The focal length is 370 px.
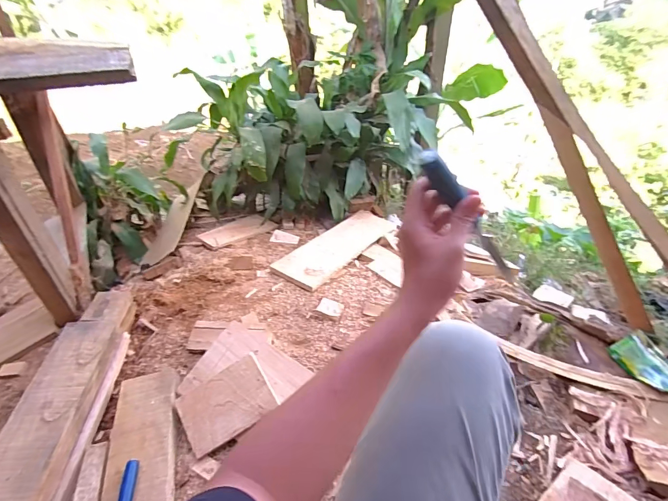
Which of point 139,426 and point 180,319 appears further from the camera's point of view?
point 180,319

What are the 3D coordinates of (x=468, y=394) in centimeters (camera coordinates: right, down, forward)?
(14.8, 15.8, 40.5)

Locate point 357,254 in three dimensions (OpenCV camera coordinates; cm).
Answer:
(8.8, 1.4, 135.8)

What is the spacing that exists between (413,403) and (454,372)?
2.26 inches

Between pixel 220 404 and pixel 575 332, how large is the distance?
1.014 m

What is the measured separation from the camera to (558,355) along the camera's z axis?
3.869 ft

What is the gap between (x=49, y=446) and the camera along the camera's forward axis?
2.270 feet

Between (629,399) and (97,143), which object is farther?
(97,143)

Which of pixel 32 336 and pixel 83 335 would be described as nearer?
pixel 83 335

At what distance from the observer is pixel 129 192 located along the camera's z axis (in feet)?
4.729

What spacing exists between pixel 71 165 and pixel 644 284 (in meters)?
2.400

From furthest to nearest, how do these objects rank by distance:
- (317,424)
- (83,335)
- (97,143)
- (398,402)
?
(97,143), (83,335), (398,402), (317,424)

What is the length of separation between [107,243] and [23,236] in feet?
1.832

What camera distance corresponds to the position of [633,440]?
2.678ft

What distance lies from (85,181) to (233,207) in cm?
54.9

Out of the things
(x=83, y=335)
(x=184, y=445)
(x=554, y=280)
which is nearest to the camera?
(x=184, y=445)

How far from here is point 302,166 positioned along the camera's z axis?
4.729 ft

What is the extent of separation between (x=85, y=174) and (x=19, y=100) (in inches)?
12.80

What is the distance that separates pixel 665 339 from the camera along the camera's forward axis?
1.138 m

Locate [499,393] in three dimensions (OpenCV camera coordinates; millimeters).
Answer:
(189, 163, 419)

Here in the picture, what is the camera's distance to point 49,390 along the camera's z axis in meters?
0.779

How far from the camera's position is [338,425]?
0.336 m

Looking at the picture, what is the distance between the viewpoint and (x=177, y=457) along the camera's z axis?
76.5cm
